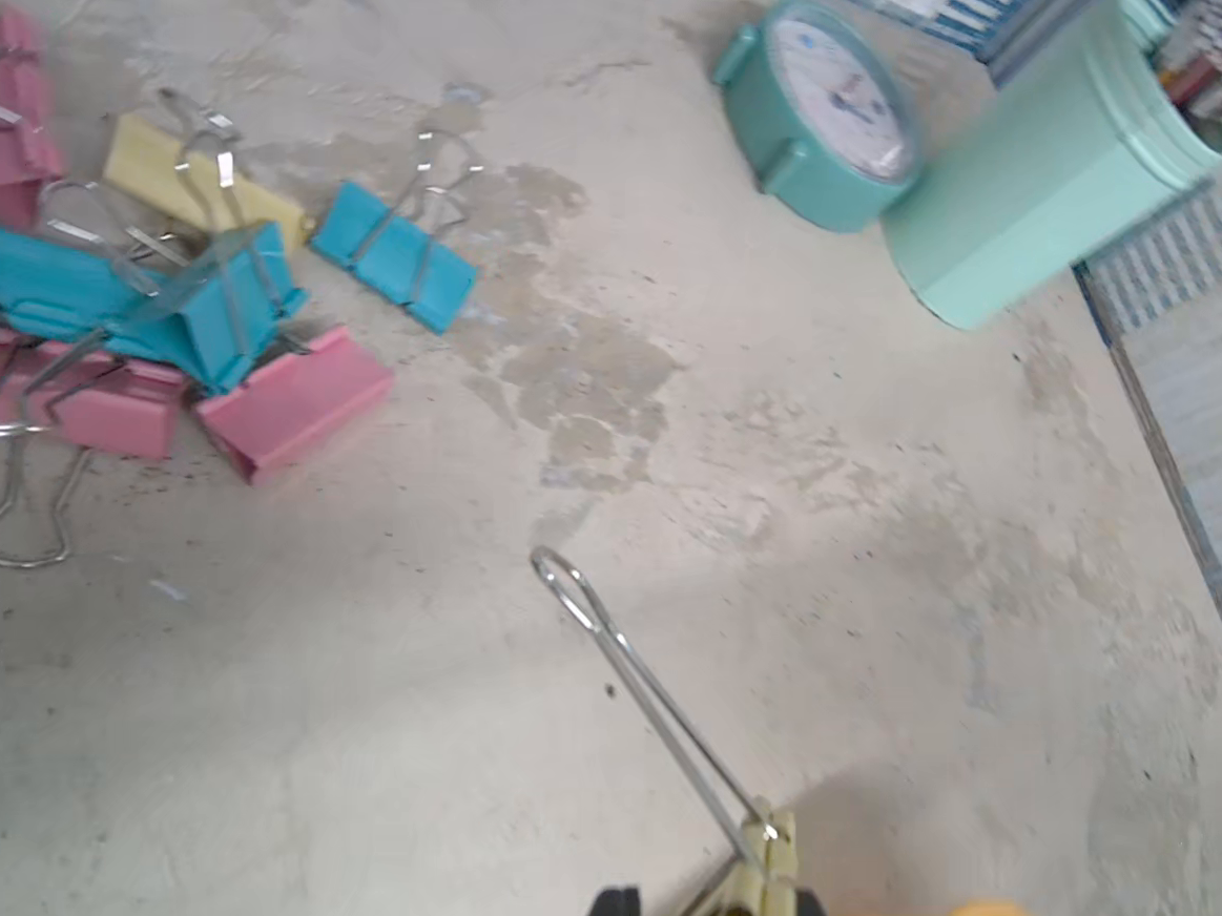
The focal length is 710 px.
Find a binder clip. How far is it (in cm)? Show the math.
Pixel: (299, 397)
Edge pixels: (220, 449), (375, 358)
Span in the image = √((375 - 220)² + (449 - 358)²) = 180 px
Actual span ≈ 5.2 cm
Depth = focal length · actual span / span in the image = 710 · 5.2 / 180 = 20.5 cm
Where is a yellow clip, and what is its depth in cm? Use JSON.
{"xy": [139, 169], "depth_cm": 21.6}
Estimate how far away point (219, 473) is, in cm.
20.9
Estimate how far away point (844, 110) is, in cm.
39.9
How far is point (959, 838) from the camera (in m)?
0.331
